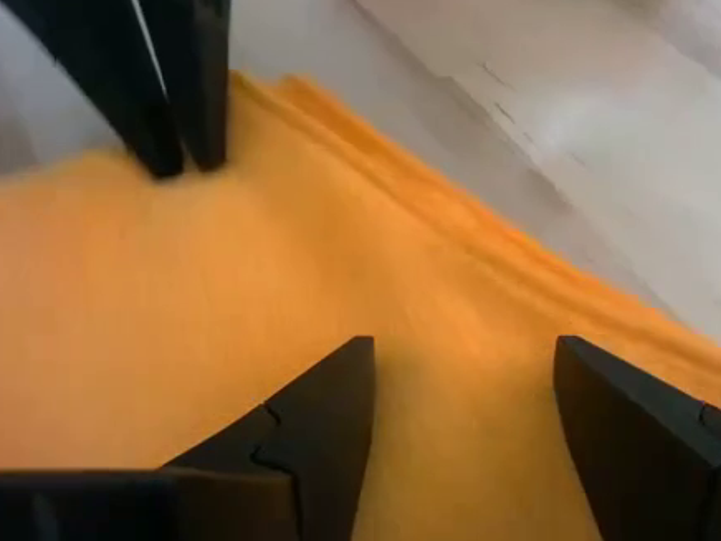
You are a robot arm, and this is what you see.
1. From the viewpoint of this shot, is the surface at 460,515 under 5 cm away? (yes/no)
No.
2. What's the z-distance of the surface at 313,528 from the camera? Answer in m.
0.065 m.
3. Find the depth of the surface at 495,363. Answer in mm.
120 mm.
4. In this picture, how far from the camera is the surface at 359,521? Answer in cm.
10.1 cm.
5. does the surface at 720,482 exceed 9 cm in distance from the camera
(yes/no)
No.
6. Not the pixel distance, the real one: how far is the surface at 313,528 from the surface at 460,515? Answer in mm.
47 mm.
